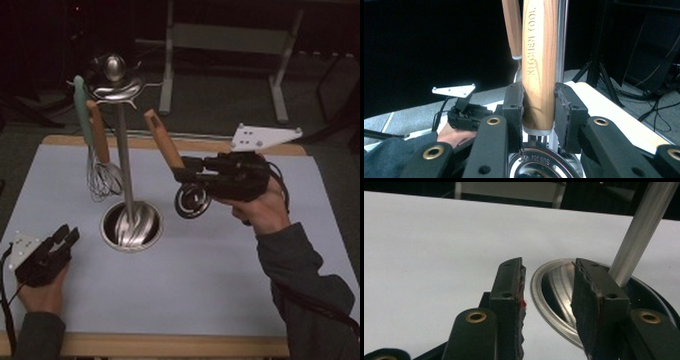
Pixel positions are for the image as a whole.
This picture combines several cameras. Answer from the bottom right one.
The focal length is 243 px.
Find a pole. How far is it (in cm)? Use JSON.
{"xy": [646, 221], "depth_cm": 18.7}
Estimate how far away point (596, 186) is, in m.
2.048
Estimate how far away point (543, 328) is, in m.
0.189
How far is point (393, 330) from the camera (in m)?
0.159
